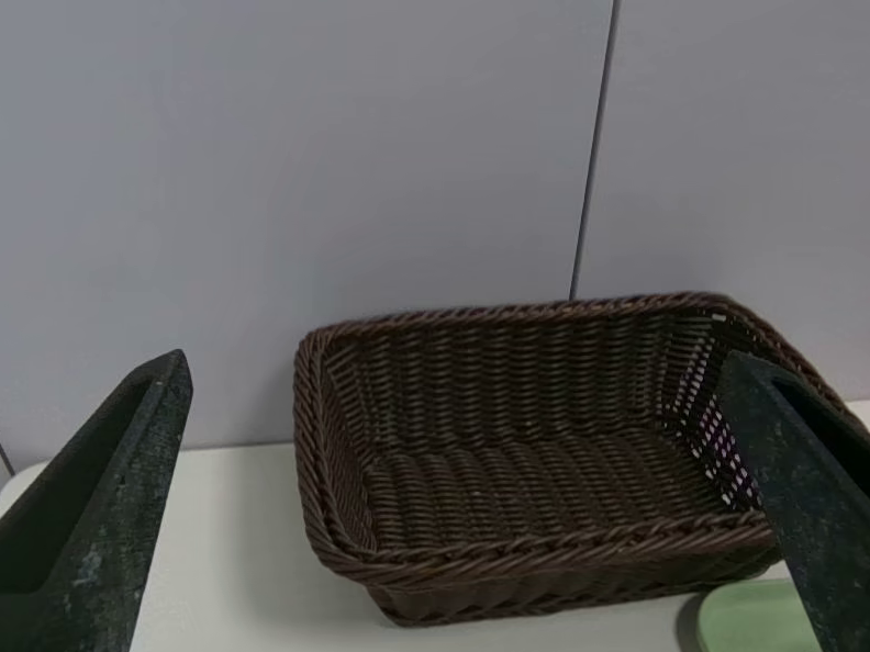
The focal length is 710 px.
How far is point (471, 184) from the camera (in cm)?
41.5
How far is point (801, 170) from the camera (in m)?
0.426
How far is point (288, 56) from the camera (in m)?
0.363
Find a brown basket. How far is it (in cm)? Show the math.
Pixel: (526, 486)
Edge pixels: (558, 303), (588, 605)
Apparent span = √((588 − 558)² + (605 − 303)²) = 303 px
Real span ≈ 18.9 cm
Depth = focal length × real span ÷ apparent span = 710 × 18.9 ÷ 303 = 44.3 cm
